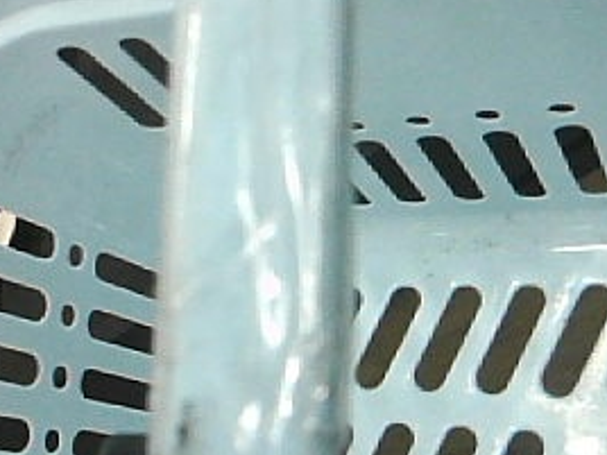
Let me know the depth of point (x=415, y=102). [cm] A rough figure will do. Estimated at 26 cm.
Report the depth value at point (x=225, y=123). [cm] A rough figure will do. 9 cm, roughly.
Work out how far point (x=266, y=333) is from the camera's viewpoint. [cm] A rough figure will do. Depth: 8 cm.
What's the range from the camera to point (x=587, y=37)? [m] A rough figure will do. That's 0.22 m.
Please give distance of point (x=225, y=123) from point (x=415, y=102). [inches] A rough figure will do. They're about 7 in apart.
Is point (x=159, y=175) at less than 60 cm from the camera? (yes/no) yes
